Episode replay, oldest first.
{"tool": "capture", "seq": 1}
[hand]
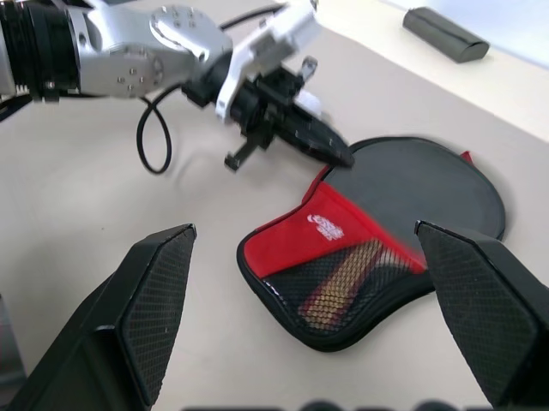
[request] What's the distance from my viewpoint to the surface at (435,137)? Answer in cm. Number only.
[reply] 42
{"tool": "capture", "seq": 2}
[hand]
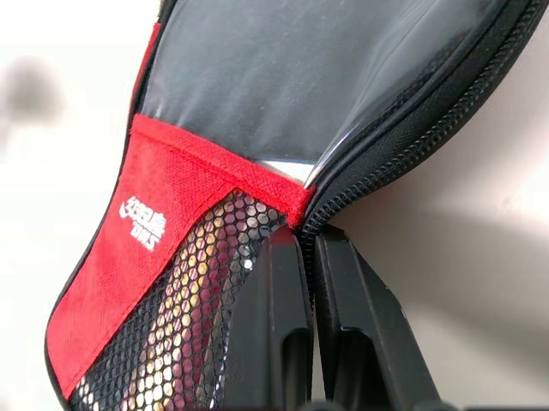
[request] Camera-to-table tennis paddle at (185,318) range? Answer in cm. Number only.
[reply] 12
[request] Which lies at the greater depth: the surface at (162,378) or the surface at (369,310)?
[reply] surface at (162,378)
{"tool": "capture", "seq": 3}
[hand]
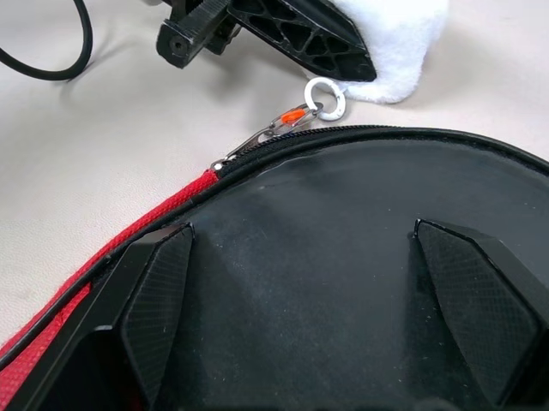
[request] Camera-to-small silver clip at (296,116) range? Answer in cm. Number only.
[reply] 14
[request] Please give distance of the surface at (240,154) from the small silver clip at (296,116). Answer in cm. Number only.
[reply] 4
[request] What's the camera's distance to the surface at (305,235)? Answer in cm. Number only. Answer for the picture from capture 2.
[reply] 8
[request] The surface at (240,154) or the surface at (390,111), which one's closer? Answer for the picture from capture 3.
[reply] surface at (240,154)
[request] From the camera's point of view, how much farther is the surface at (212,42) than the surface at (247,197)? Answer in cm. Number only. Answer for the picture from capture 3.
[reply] 4
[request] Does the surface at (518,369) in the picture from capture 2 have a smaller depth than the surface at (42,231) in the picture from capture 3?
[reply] yep
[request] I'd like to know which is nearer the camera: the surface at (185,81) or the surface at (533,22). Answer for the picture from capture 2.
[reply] surface at (533,22)
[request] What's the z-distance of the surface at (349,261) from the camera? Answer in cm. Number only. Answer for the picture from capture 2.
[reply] 7
